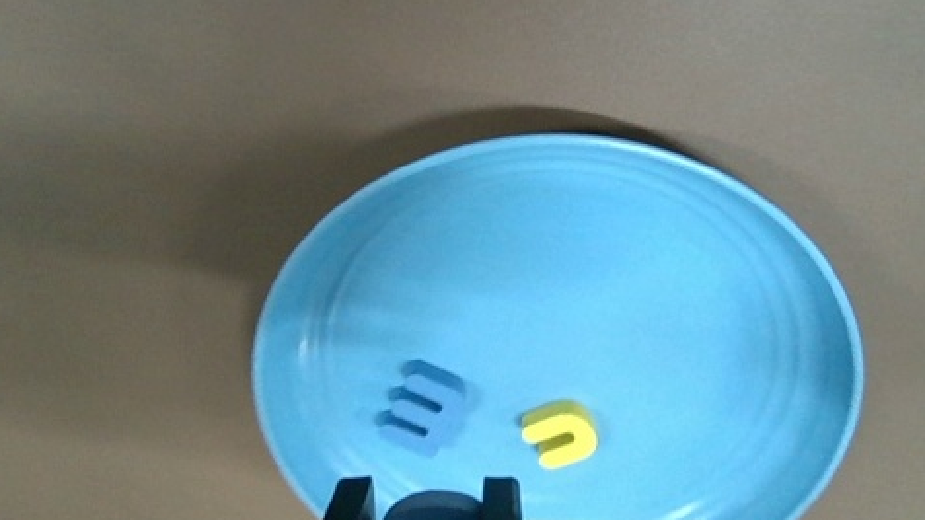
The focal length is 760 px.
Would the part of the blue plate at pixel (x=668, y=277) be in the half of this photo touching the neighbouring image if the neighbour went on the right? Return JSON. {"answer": "yes"}
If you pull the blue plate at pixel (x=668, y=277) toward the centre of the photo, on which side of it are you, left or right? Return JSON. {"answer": "left"}
